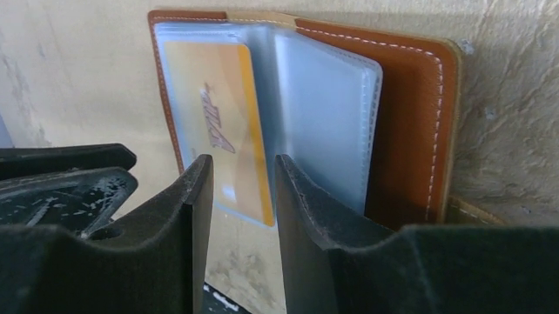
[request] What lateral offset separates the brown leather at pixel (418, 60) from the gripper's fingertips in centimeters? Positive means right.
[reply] 4.8
